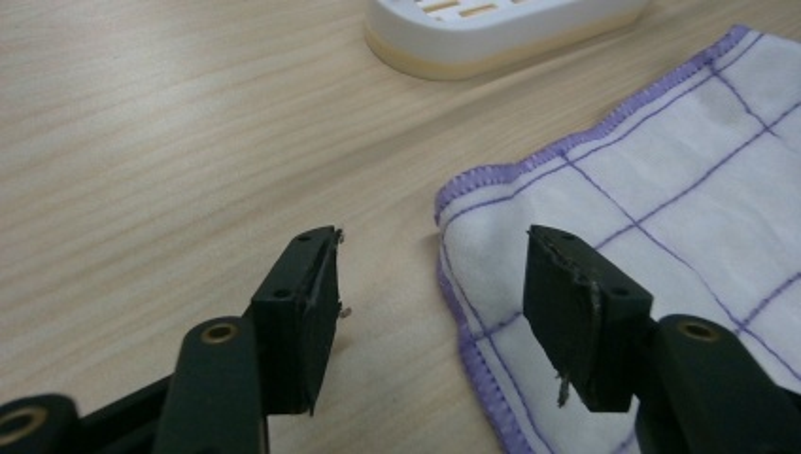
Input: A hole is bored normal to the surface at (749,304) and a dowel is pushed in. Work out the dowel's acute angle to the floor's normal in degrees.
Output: 0
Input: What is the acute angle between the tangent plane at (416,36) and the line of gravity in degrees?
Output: 1
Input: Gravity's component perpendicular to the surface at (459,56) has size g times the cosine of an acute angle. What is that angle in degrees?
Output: 89
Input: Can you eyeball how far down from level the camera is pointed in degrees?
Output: 59
